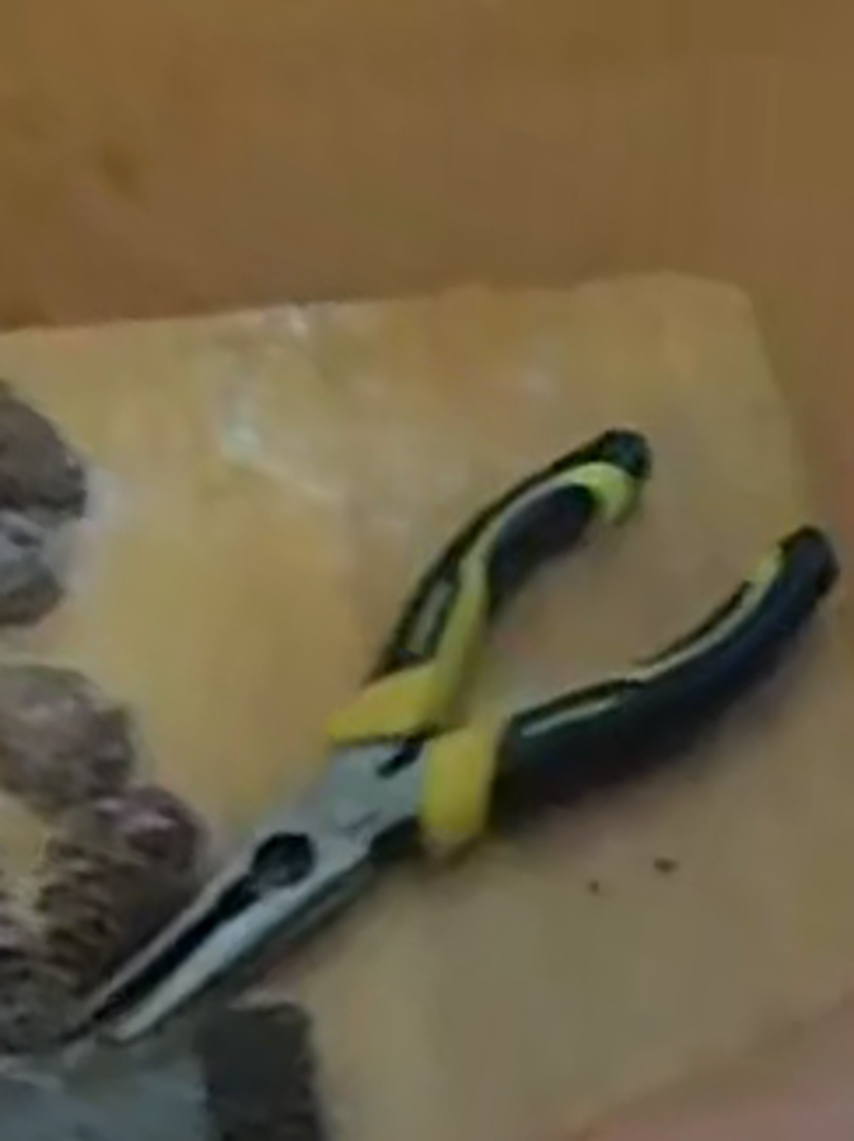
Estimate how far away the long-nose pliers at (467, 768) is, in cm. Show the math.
Edge pixels: (75, 1030), (840, 570)
Physical span across the view ≈ 16.1 cm
Apparent span = √((840 − 75)² + (1030 − 570)²) = 893 px
Focal length ≈ 1980 px
Depth = focal length × physical span ÷ apparent span = 1980 × 16.1 ÷ 893 = 35.7 cm
